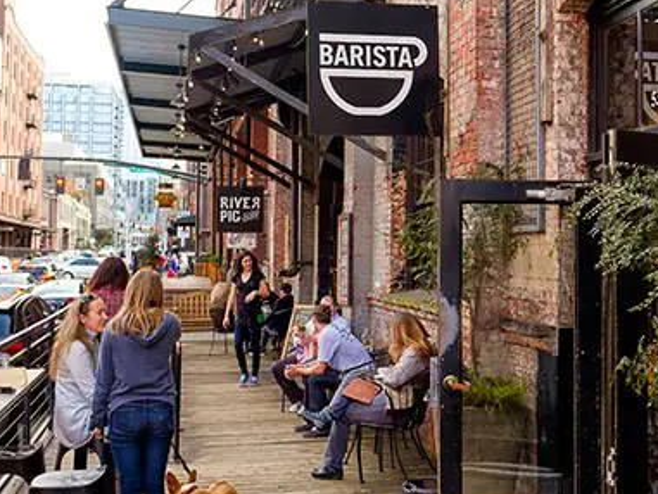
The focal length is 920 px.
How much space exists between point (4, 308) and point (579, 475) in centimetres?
816

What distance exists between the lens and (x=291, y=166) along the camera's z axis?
19882 mm

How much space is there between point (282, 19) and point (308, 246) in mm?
8593

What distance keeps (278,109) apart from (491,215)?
43.6 feet

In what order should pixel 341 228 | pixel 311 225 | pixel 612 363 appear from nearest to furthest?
pixel 612 363 < pixel 341 228 < pixel 311 225

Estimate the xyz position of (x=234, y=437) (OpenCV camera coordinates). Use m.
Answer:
(-0.97, 1.95, 9.63)

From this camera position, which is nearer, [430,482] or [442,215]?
[442,215]

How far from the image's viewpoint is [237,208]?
2056 centimetres

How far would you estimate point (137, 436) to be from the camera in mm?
5560

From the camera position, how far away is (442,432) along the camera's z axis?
19.2 feet

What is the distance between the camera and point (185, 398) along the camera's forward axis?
12132 mm

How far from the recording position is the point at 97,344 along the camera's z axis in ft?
22.0

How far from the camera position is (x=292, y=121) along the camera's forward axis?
19.1m

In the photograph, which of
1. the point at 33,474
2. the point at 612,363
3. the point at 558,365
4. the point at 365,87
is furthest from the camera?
the point at 365,87

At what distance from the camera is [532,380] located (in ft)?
22.3

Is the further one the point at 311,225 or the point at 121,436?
the point at 311,225

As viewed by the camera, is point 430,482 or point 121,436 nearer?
point 121,436

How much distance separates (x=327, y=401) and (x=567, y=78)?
417 cm

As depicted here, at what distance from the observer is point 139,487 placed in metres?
5.60

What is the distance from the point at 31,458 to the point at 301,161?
13.8m

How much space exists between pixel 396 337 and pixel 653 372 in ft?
13.5

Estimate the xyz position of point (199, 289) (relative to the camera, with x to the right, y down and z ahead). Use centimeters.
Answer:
(-320, 104, 2319)

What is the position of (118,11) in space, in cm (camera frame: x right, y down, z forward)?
(-307, -344, 1344)
